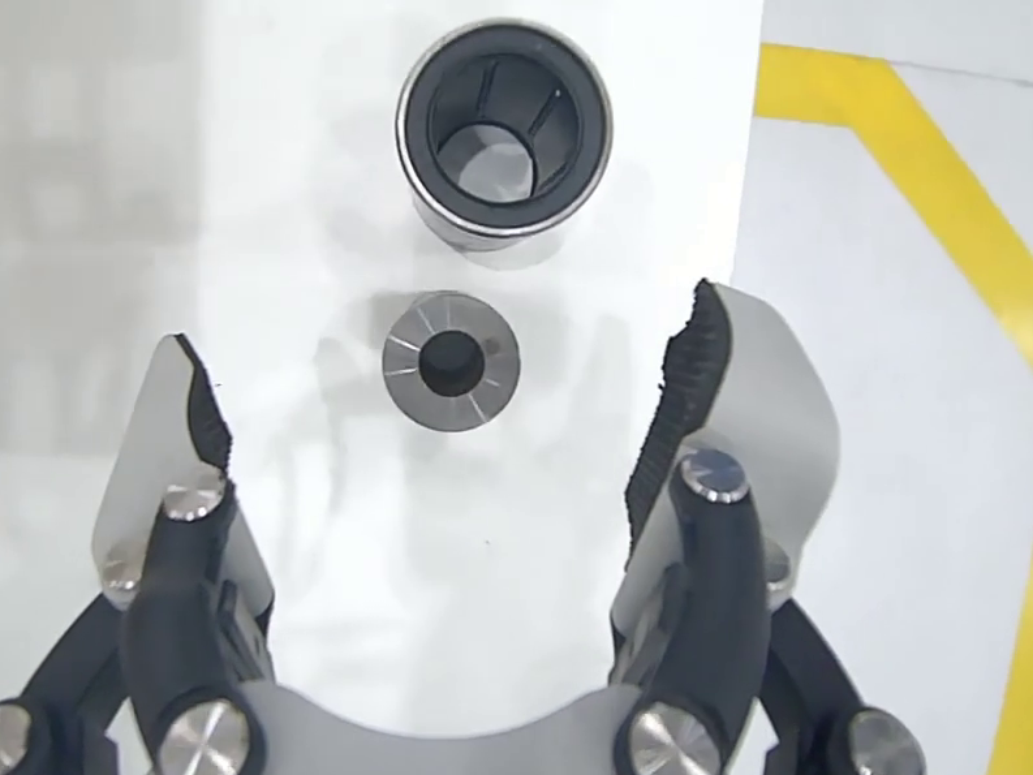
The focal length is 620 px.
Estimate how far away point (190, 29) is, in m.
0.208
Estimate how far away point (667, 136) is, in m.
0.212
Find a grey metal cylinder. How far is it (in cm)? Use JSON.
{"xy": [503, 112], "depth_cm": 19.1}
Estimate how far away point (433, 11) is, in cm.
20.9
